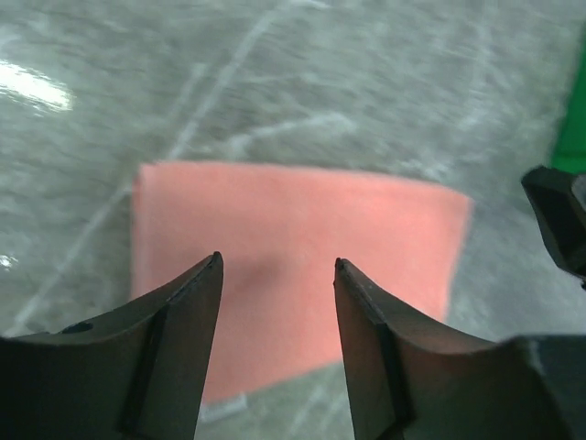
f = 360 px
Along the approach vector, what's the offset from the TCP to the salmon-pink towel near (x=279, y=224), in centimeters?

about 5.1 cm

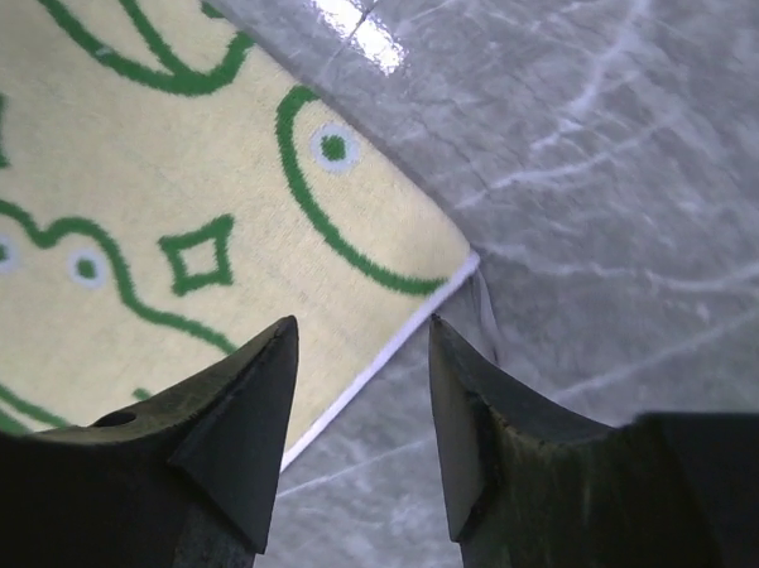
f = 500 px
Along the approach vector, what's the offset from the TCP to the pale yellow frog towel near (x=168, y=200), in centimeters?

about 8.4 cm

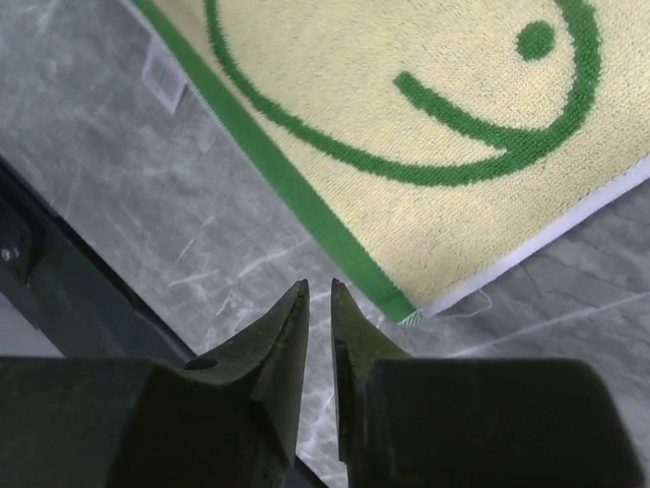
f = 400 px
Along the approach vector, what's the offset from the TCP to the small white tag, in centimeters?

about 12.4 cm

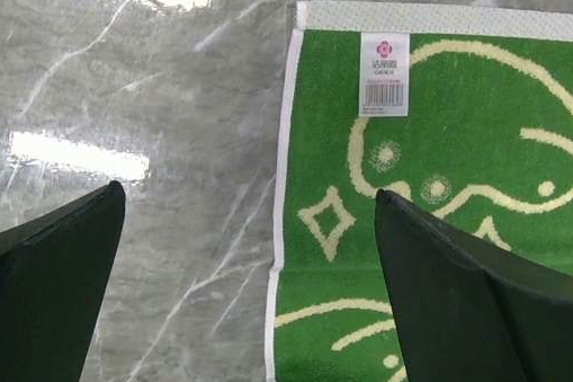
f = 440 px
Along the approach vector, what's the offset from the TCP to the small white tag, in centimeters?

about 12.8 cm

